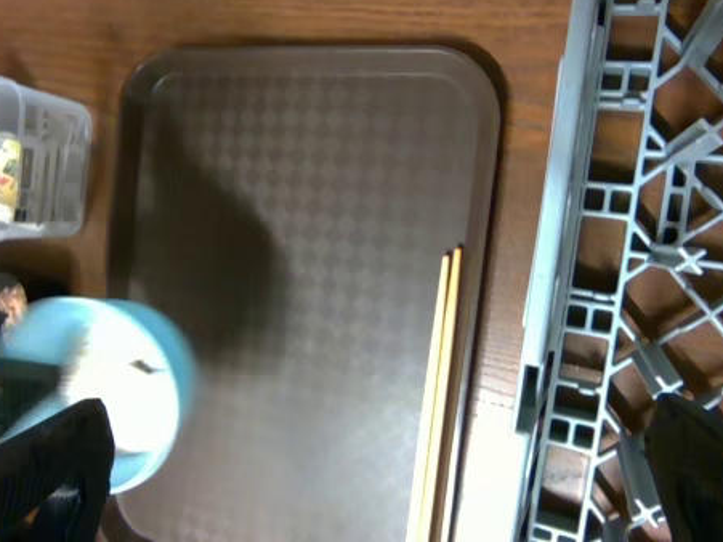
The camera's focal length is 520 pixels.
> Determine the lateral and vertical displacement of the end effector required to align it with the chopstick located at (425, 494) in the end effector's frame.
2.7 centimeters right, then 21.5 centimeters down
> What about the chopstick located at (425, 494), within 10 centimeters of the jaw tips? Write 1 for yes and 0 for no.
0
